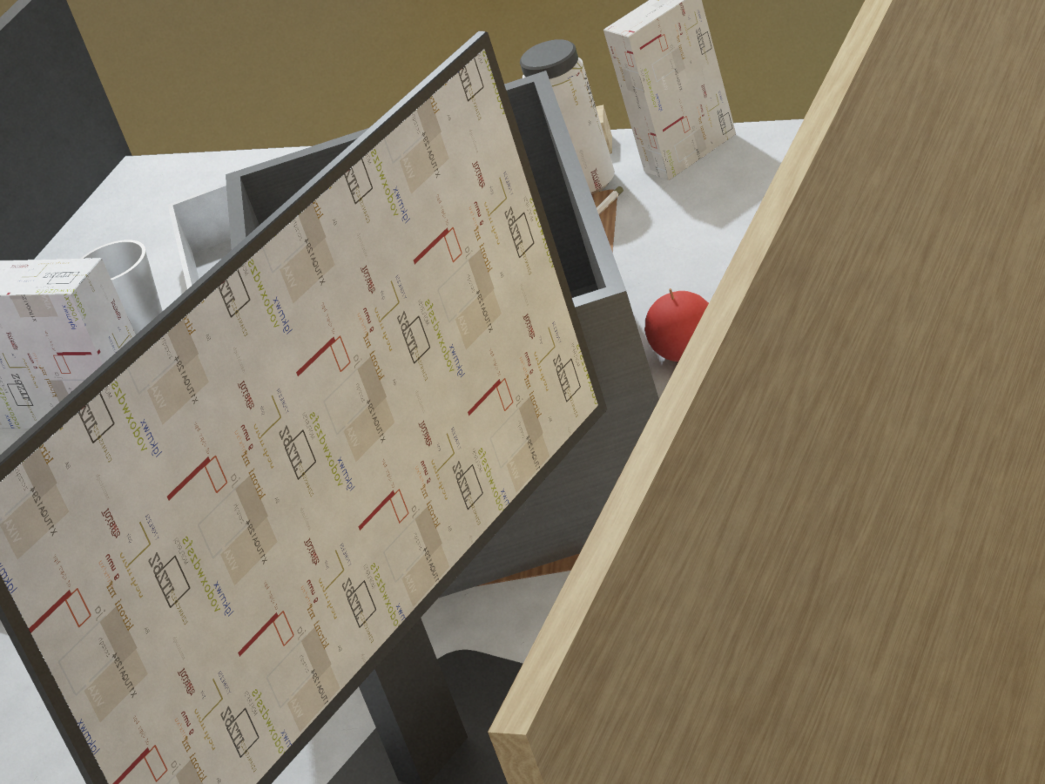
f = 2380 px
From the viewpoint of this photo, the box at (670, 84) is 2.30 m away.
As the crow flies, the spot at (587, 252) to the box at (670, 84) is 0.24 m.
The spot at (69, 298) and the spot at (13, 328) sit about 0.09 m from each other.
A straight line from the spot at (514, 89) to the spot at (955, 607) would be 0.64 m long.
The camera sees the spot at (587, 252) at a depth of 2.16 m.
